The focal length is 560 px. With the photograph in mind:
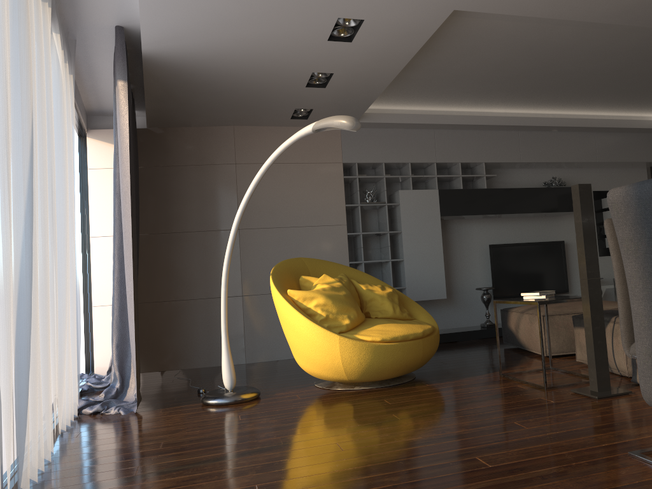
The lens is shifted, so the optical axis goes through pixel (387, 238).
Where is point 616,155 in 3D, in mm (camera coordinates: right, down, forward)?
(3023, -1101, 7410)

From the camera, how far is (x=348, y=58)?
4.36 meters

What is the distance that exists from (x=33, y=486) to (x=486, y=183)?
231 inches

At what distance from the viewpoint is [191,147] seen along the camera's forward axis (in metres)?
5.86

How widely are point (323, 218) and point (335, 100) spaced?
4.52ft

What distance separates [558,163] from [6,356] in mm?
6481

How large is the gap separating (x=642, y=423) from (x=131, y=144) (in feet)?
12.5

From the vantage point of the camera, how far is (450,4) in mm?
3594

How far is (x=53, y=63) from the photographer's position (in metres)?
3.37

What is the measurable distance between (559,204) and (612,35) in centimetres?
269

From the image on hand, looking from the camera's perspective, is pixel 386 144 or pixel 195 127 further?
pixel 386 144

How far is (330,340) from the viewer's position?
3692 millimetres

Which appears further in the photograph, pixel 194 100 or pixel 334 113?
pixel 334 113

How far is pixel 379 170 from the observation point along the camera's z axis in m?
6.57

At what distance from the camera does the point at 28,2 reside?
2390mm

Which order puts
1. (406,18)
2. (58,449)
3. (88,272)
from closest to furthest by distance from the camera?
(58,449) < (406,18) < (88,272)

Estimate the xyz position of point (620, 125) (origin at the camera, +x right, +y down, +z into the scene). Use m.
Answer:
(3.00, -1.46, 7.21)

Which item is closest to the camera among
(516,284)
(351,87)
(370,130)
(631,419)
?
(631,419)

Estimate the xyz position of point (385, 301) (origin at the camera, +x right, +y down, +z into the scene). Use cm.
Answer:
(-2, 51, 458)

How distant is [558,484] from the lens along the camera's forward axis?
2002 millimetres

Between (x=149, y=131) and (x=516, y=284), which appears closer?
(x=149, y=131)

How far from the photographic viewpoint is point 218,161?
589cm

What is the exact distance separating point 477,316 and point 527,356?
2.03 meters
